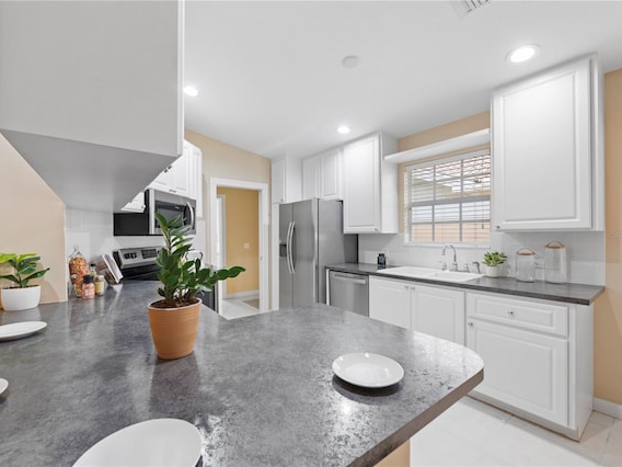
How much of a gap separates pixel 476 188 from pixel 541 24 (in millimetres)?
1413

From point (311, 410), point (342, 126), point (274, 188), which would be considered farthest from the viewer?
point (274, 188)

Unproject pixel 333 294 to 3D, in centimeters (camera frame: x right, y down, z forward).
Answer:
(26, 72, 341)

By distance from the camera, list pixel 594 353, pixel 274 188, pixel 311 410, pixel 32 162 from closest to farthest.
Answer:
pixel 311 410
pixel 32 162
pixel 594 353
pixel 274 188

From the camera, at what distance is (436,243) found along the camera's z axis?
10.2ft

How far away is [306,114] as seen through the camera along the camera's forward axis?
2.99m

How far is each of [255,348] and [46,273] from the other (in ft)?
4.65

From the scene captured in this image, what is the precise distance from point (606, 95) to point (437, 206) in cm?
144

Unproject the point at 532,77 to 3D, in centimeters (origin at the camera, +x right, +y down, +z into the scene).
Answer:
(161, -114, 215)

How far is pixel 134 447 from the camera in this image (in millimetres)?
483

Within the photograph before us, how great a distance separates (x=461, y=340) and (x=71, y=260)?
2.80 meters

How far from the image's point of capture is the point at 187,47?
201 cm

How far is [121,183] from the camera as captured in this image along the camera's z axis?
3.41ft

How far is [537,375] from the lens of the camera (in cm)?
192

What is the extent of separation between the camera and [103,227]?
2207 millimetres

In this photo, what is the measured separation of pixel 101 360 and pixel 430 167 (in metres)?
3.28

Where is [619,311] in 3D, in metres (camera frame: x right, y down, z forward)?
(2.13, 0.54, 2.08)

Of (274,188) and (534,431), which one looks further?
(274,188)

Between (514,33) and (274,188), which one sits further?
(274,188)

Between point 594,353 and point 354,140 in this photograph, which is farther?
point 354,140

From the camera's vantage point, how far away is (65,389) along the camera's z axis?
26.6 inches

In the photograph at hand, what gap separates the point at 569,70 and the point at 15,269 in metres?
3.50

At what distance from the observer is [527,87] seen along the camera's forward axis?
218cm
